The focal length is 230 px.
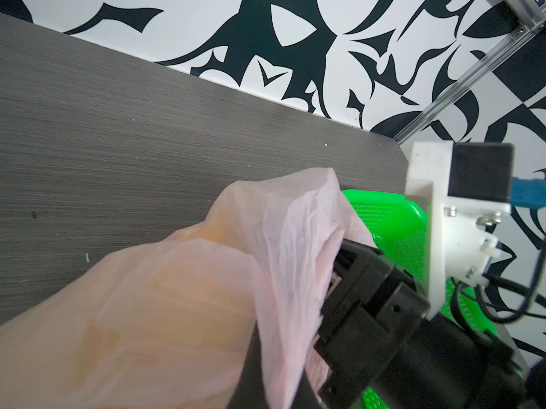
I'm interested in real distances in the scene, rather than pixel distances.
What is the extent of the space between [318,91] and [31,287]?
0.67 metres

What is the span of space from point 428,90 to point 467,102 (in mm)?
122

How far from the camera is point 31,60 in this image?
332 mm

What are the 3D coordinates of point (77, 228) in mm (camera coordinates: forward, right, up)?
(264, -227, -25)

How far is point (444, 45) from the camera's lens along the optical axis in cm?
61.0

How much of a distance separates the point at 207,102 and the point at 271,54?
0.20m

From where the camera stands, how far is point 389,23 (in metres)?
0.53

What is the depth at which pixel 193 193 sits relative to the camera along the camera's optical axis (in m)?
0.36

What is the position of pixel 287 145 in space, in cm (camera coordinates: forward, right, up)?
(52.8, 3.4, 12.9)

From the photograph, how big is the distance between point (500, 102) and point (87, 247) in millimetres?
1002

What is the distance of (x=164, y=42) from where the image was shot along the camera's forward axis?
456mm

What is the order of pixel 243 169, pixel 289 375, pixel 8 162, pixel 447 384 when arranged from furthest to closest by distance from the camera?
pixel 243 169 > pixel 8 162 > pixel 447 384 > pixel 289 375

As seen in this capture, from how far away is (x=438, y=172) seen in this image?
128 millimetres

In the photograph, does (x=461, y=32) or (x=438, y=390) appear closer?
(x=438, y=390)

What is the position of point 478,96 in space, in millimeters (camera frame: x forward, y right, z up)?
(698, 631, 310)

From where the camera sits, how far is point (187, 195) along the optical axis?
0.35 m

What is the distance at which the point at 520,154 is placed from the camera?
61.5cm

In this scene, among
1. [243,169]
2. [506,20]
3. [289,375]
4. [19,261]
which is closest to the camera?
[289,375]

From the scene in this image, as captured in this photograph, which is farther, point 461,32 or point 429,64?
point 429,64

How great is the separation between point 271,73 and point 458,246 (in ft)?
1.83

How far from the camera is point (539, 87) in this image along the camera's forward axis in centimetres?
58.6

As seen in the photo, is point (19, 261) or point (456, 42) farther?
point (456, 42)

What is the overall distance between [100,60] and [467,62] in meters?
0.95
